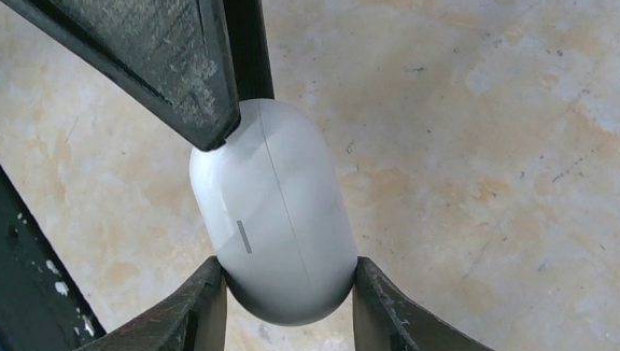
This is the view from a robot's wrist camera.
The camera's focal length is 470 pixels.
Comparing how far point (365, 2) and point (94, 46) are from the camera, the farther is point (365, 2).
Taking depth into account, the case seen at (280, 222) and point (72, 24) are 6.6 centimeters apart.
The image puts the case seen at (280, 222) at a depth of 12.1 centimeters.
